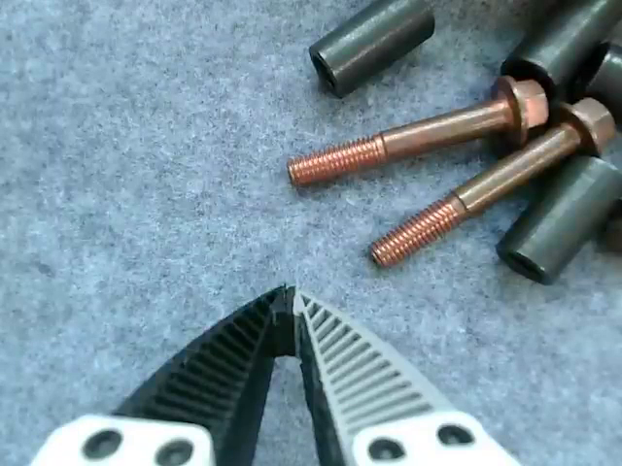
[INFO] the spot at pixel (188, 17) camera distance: 13.9 cm
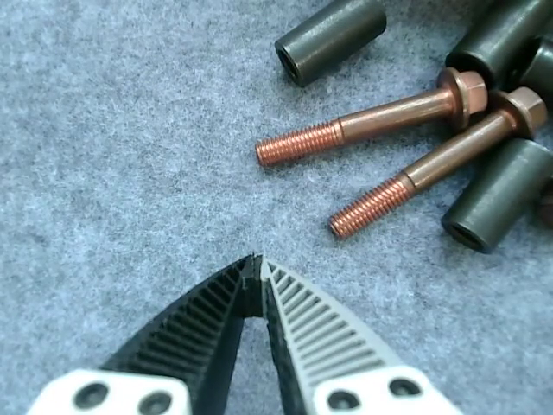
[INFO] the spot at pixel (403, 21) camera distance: 13.5 cm
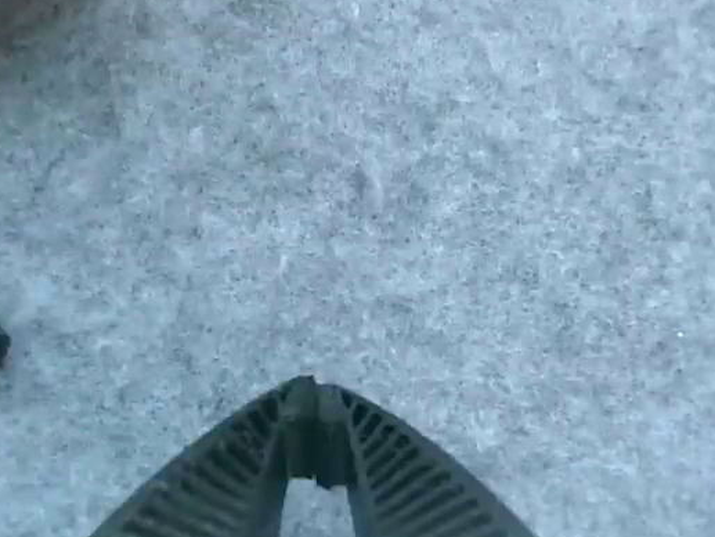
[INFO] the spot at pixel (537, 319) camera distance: 15.8 cm
